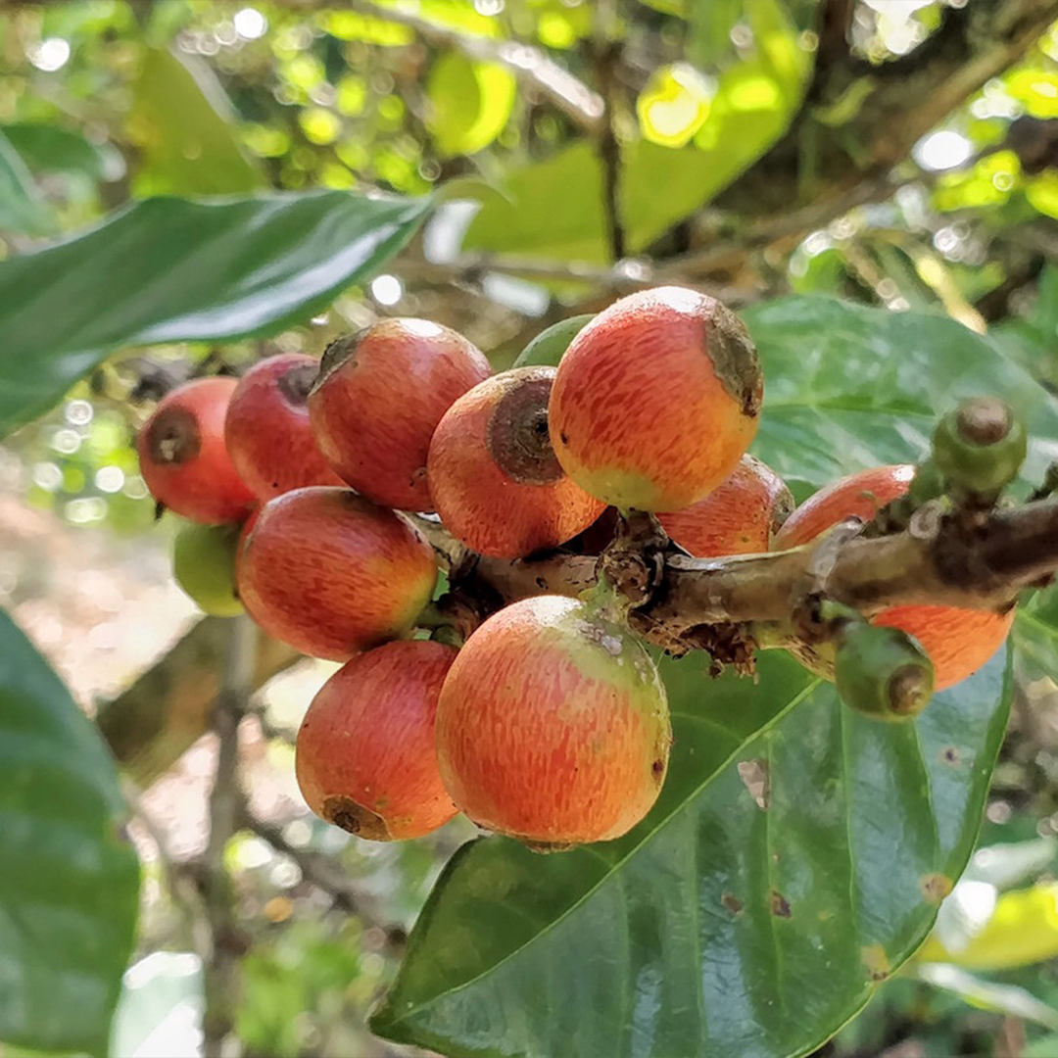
**How long is the cluster of coffee cherries @ (505, 497) in actual size in centimeters? Round it.**
about 7 centimetres

**Along the viewing direction, how far away is the ripe red coffee cherry @ (553, 725) in centimeters? Round it.**
about 12 centimetres

**Give the 3D distance separating the green unripe coffee berry @ (883, 672) and the ripe red coffee cherry @ (553, 725). In centimeters, please. Round it.**
about 3 centimetres

**How far does the cluster of coffee cherries @ (505, 497) lie from the point of view of this shot in centimeters? Round it.**
about 14 centimetres

**From this vantage point, how far off is the green unripe coffee berry @ (883, 672) in centimeters? Round it.**
about 10 centimetres

